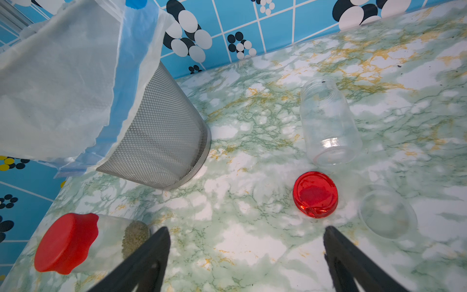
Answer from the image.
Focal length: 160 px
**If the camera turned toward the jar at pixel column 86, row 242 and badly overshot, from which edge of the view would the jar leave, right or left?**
right

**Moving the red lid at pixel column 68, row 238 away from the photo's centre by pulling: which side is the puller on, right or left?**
left

